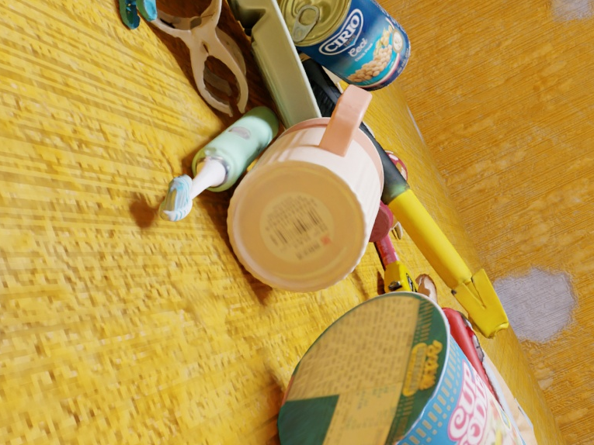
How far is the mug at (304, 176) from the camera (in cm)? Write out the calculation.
Edges: (347, 88), (346, 277)
Actual size across the view: about 11.4 cm
Size in pixels = sqrt((347 - 346)^2 + (277 - 88)^2) = 189 px
Focal length: about 710 px
Distance from the camera = focal length * actual size / size in pixels = 710 * 11.4 / 189 = 42.8 cm
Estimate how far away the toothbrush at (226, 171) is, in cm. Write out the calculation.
Edges: (165, 218), (272, 111)
Actual size across the view: about 8.8 cm
Size in pixels = sqrt((272 - 165)^2 + (218 - 111)^2) = 151 px
Distance from the camera = focal length * actual size / size in pixels = 710 * 8.8 / 151 = 41.4 cm
